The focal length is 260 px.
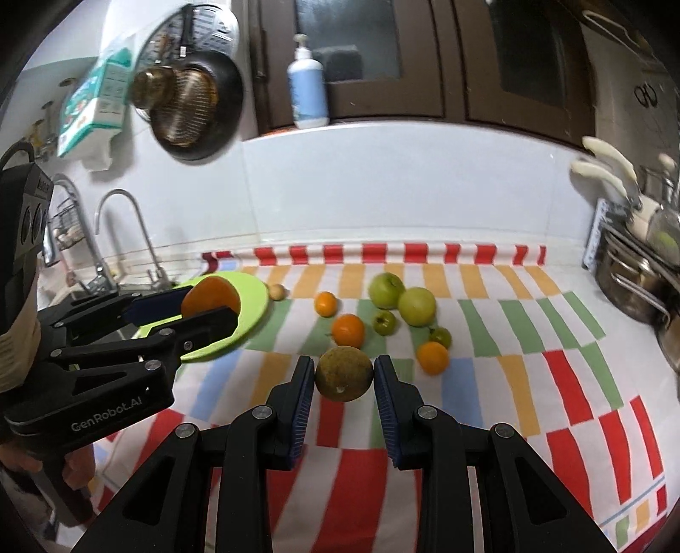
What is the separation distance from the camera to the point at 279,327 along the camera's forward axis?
13.76 inches

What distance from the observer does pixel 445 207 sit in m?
0.426

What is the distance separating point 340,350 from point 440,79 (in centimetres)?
51.2

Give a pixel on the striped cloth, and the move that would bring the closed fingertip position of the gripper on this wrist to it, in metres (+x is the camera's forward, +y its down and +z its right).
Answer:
(531, 383), offset (0.097, 0.066, 0.211)

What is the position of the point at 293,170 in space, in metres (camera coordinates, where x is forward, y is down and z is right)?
(0.421, -0.216, -0.089)

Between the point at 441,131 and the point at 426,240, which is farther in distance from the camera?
the point at 426,240

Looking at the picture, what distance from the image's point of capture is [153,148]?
0.398 meters

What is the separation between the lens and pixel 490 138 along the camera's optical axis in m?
0.338

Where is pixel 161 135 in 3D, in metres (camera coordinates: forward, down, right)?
(0.346, -0.306, -0.354)

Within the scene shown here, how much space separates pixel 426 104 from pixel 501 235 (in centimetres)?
28.8

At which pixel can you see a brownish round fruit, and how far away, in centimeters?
(344,373), 10.8 centimeters

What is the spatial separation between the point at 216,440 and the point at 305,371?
4.9cm

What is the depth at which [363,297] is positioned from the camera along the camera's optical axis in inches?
15.57

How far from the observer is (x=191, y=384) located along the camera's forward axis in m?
0.268

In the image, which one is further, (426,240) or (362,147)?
(426,240)

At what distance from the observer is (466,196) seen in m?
0.407

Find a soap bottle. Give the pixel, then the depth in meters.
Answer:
(308, 94), 0.345 meters

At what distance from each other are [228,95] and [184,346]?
43.2 cm

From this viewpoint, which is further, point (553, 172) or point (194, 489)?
point (553, 172)

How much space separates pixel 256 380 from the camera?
274mm
